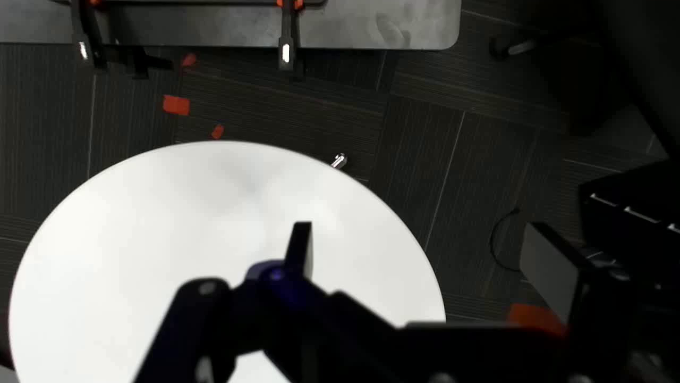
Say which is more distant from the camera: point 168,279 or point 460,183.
Comparing point 168,279 with point 460,183, the object at greater depth is point 460,183.

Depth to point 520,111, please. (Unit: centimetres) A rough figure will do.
Along the camera's viewing axis, point 520,111 is 131 cm out.

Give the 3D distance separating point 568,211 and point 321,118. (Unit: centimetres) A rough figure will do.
From point 568,211 to point 321,118 it is 95 cm.

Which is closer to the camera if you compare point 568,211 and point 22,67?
Of point 568,211 and point 22,67, the lower depth value goes to point 22,67.

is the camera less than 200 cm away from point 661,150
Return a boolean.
true

